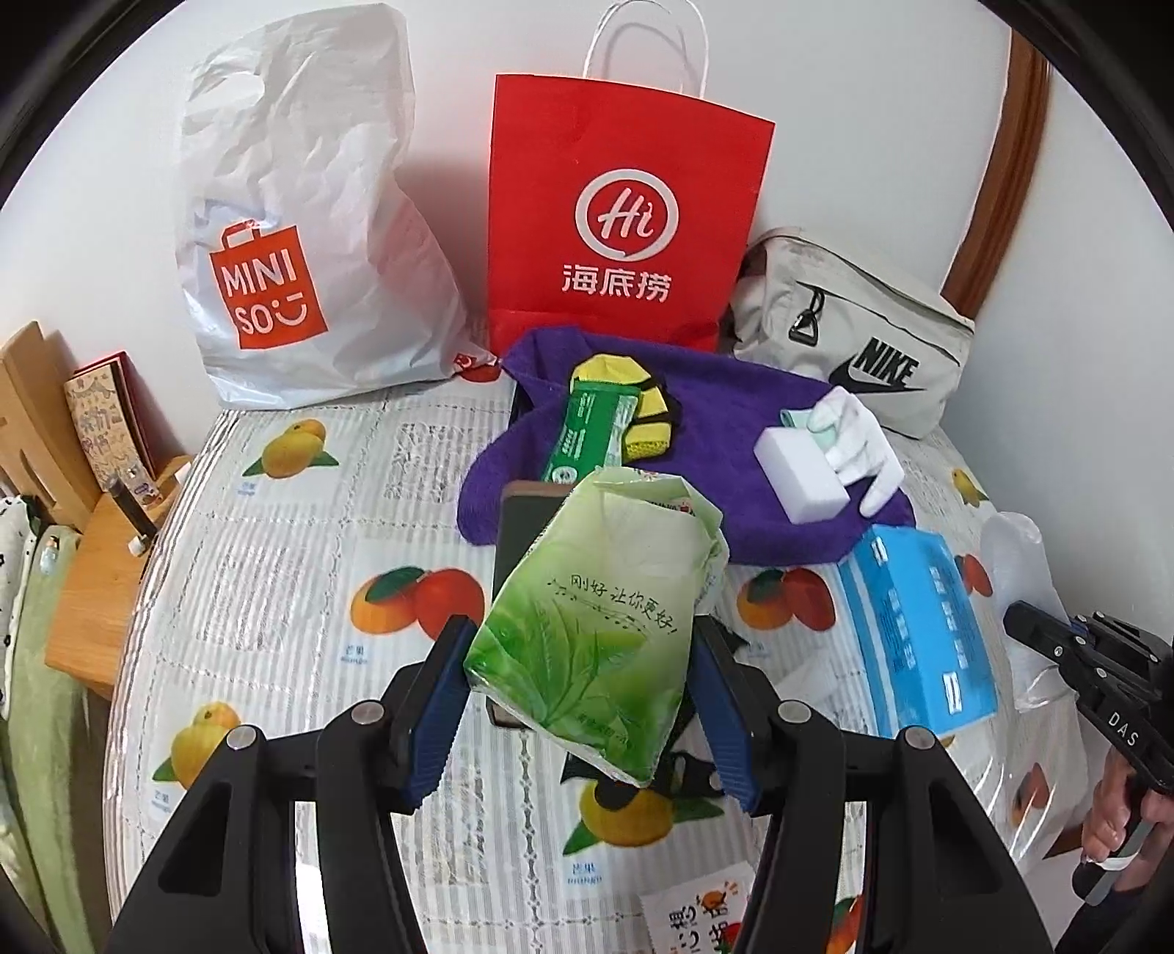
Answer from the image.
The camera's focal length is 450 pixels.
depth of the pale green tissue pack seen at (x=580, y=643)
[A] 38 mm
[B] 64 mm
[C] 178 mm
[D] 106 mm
D

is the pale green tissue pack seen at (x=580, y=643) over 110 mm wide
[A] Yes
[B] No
B

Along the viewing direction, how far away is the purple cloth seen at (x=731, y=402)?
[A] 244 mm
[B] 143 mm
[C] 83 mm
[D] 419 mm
D

